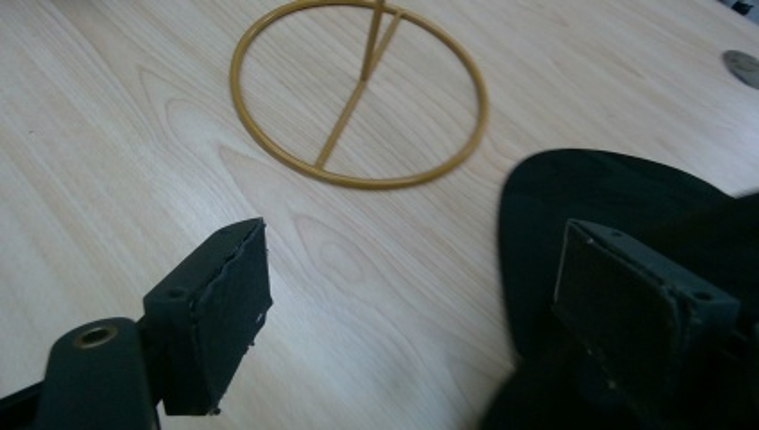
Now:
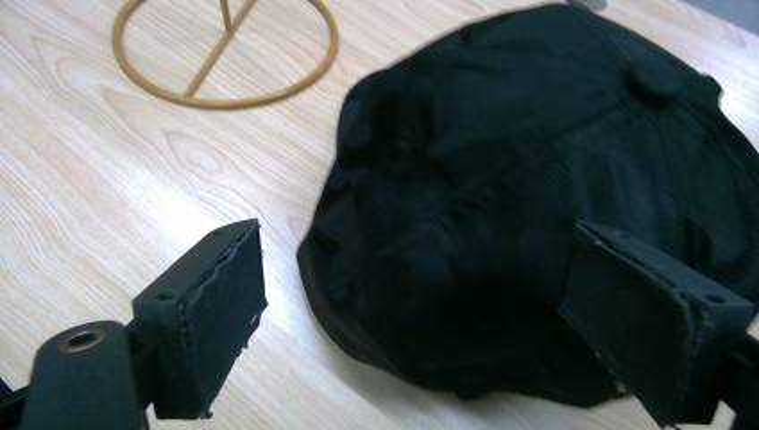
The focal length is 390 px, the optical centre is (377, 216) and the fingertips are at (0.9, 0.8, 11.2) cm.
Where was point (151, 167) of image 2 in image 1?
[278, 266]
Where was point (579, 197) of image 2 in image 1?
out of view
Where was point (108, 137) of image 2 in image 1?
[225, 215]
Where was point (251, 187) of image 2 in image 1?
[400, 306]
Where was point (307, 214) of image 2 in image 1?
[472, 355]
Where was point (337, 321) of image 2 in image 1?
out of view
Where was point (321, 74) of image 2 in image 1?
[471, 151]
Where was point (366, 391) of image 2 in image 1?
out of view
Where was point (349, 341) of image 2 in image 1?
out of view
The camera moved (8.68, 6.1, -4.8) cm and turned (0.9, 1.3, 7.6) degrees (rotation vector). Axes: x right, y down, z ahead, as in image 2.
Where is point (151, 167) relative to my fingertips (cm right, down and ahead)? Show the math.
In image 1: (278, 266)
Lens distortion: small
Without the rotation = (278, 266) rotated by (-0.9, -1.3, -7.6) degrees = (276, 286)
Disparity in x = 276 - 151 = 125 px
Pixels from centre = 276 - 377 = -101 px
Depth = (focal length * move right - pixels from centre * move ahead) / disparity = (390 * 8.68 - (-101) * (-4.8)) / 125 = (3385.2 - 484.8) / 125 = 2900.4 / 125 = 23.2 cm
Right of the camera ~ -13.6 cm
Down from the camera ~ -2.9 cm
From the fingertips = (right, down, depth) - fingertips = (-13.6, -2.9, 23.2) - (0.9, 0.8, 11.2) = (-14.5, -3.7, 12.0) cm
Between the fingers? no
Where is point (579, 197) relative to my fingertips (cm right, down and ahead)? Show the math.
In image 1: out of view, so can't triangulate
Estimated depth ~ 11.0 cm
Right of the camera = (x - centre x) * depth / focal length = (579 - 377) * 11.0 / 390 = 5.7 cm
Down from the camera = (y - centre y) * depth / focal length = (197 - 216) * 11.0 / 390 = -0.5 cm
From the fingertips = (right, down, depth) - fingertips = (5.7, -0.5, 11.0) - (0.9, 0.8, 11.2) = (4.8, -1.3, -0.2) cm
Between the fingers? maybe
